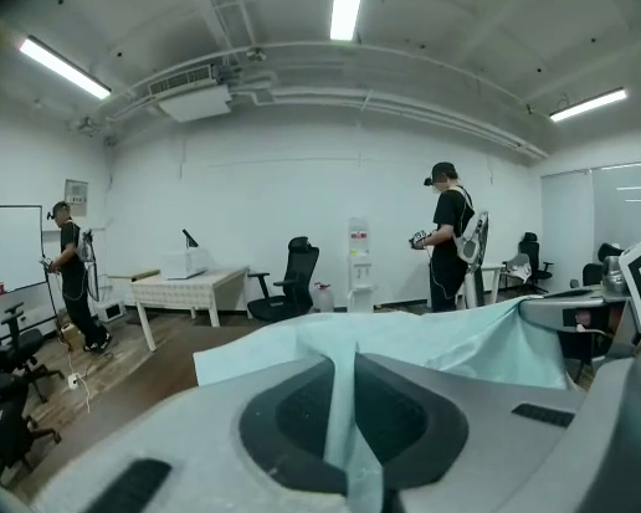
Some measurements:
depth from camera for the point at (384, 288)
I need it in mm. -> 2507
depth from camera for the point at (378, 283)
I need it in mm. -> 2497
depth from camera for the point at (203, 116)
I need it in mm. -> 2011
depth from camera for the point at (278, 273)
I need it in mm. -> 2467
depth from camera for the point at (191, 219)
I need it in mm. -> 2385
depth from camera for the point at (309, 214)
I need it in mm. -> 2400
